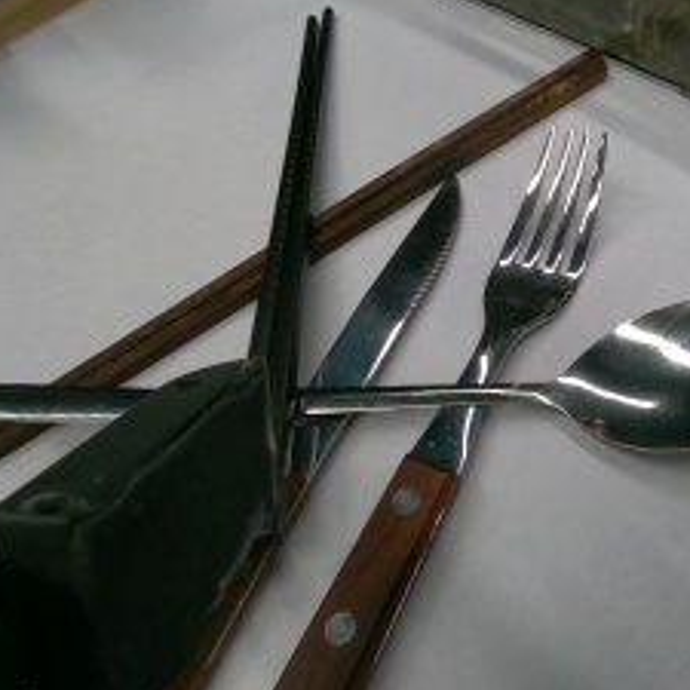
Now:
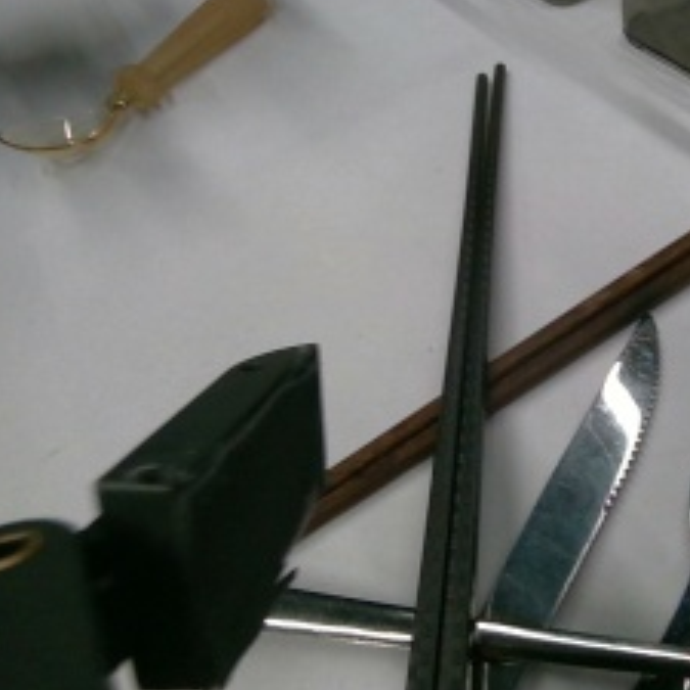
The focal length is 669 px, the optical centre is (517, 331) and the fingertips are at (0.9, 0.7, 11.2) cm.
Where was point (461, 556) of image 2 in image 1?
[281, 354]
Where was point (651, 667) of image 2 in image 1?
[446, 402]
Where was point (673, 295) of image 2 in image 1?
[474, 161]
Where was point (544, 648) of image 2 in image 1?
[357, 400]
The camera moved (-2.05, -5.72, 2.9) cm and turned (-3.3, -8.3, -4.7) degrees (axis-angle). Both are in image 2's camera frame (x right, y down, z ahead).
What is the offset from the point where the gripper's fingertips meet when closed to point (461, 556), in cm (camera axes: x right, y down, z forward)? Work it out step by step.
In image 1: (281, 354)
Lens distortion: small
Corrected for the turn = (281, 354) rotated by (3.3, 8.3, 4.7) degrees = (386, 300)
Parallax in y = 300 - 556 = -256 px
Pixels from centre = 300 - 331 = -31 px
Depth = (focal length * move down - pixels from centre * move ahead) / parallax = (669 * (-5.72) - (-31) * 2.9) / (-256) = (-3826.68 - (-89.9)) / (-256) = -3736.78 / (-256) = 14.6 cm
Right of the camera = (x - centre x) * depth / focal length = (461 - 517) * 14.6 / 669 = -1.2 cm
Down from the camera = (y - centre y) * depth / focal length = (556 - 331) * 14.6 / 669 = 4.9 cm
From the fingertips = (right, down, depth) - fingertips = (-1.2, 4.9, 14.6) - (0.9, 0.7, 11.2) = (-2.1, 4.2, 3.4) cm
Between the fingers? no
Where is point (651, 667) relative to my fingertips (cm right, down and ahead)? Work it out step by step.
In image 1: (446, 402)
Lens distortion: small
Corrected for the turn = (446, 402) rotated by (3.3, 8.3, 4.7) degrees = (539, 361)
Parallax in y = 361 - 667 = -306 px
Pixels from centre = 361 - 331 = 30 px
Depth = (focal length * move down - pixels from centre * move ahead) / parallax = (669 * (-5.72) - 30 * 2.9) / (-306) = (-3826.68 - 87) / (-306) = -3913.68 / (-306) = 12.8 cm
Right of the camera = (x - centre x) * depth / focal length = (651 - 517) * 12.8 / 669 = 2.6 cm
Down from the camera = (y - centre y) * depth / focal length = (667 - 331) * 12.8 / 669 = 6.4 cm
From the fingertips = (right, down, depth) - fingertips = (2.6, 6.4, 12.8) - (0.9, 0.7, 11.2) = (1.7, 5.7, 1.6) cm
Between the fingers? no
